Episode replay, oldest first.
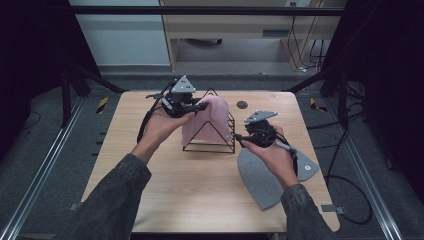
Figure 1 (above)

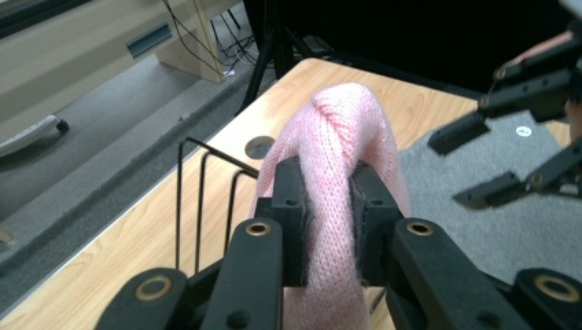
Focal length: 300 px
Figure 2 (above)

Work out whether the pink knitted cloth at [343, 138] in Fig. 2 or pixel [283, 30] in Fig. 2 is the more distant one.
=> pixel [283, 30] in Fig. 2
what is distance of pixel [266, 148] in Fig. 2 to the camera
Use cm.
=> 45.1 centimetres
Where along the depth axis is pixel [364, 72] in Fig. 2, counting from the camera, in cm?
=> 54.2 centimetres
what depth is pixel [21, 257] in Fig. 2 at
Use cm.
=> 105.3 centimetres
